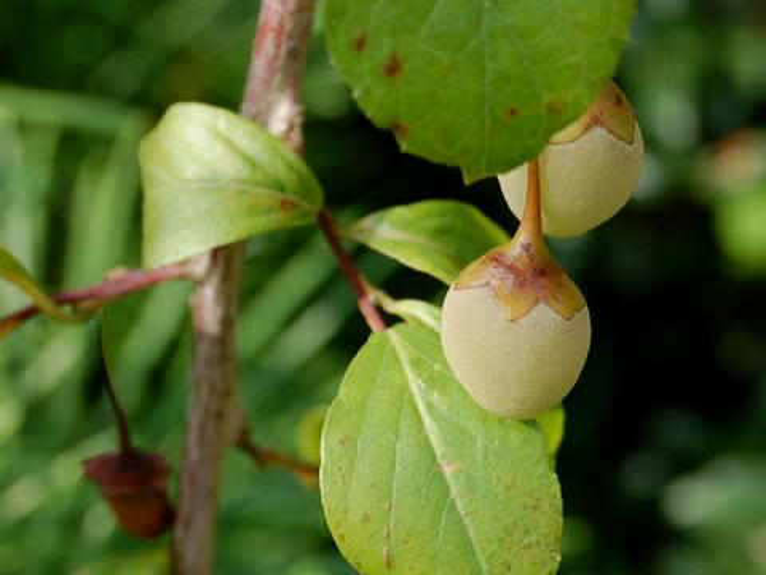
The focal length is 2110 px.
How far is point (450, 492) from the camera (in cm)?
16.6
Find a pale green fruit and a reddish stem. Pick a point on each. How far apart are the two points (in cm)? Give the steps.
Pale green fruit: pixel (516, 329), depth: about 16.0 cm
Reddish stem: pixel (351, 273), depth: about 18.4 cm
Gap across the image: about 1.4 cm
Depth gap = 18.4 - 16.0 = 2.4 cm
Straight-line distance = sqrt(gap across the image^2 + depth gap^2) = sqrt(1.4^2 + 2.4^2) = 2.8 cm
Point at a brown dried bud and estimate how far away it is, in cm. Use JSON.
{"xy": [134, 489], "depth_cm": 20.1}
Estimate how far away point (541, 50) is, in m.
0.14
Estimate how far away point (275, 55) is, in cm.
18.1
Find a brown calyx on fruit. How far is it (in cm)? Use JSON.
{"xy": [525, 267], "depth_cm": 16.2}
